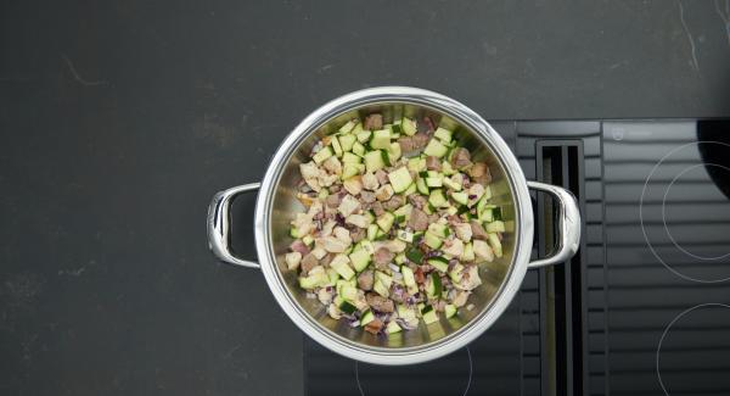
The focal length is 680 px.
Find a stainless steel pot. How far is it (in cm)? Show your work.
Location: (492, 273)
Opposite edges: (211, 222), (579, 233)
Apparent size = sqrt((579 - 211)^2 + (233 - 222)^2) = 368 px
Real size ≈ 39.4 cm
Depth = focal length * real size / apparent size = 680 * 39.4 / 368 = 72.8 cm
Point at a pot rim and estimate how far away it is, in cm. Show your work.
Location: (447, 340)
Opposite edges: (388, 364), (400, 87)
Apparent size = sqrt((400 - 388)^2 + (364 - 87)^2) = 277 px
Real size ≈ 29.3 cm
Depth = focal length * real size / apparent size = 680 * 29.3 / 277 = 71.9 cm
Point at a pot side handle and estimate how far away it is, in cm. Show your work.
Location: (562, 224)
Opposite edges: (559, 187), (562, 261)
Apparent size = sqrt((562 - 559)^2 + (261 - 187)^2) = 74 px
Real size ≈ 7.8 cm
Depth = focal length * real size / apparent size = 680 * 7.8 / 74 = 71.7 cm
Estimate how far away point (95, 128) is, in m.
0.904
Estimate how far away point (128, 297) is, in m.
0.905
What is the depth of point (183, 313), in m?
0.903
